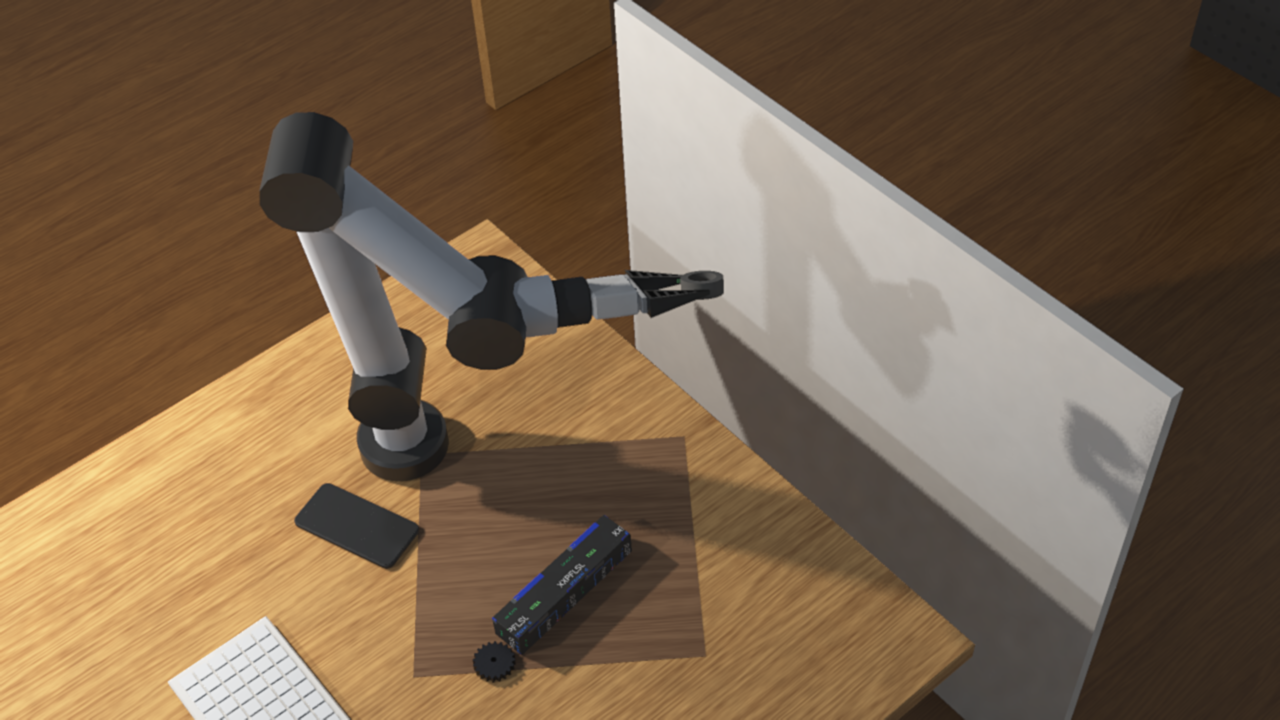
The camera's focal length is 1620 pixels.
Estimate the distance between the camera and the phone located at (357, 525). A rough figure will do. -> 2.0m
Depth check: which is nearer the camera, the spot at pixel (437, 314) or the box located at (562, 584)? -> the box located at (562, 584)
Quick one: depth of the gear located at (488, 664)? A rough figure will do. -> 1.8m
How far away from the viewer does the spot at pixel (797, 288) sit? A rough figure will do. -> 2.3m
the depth at the spot at pixel (86, 472)? A rough figure will do. -> 2.0m
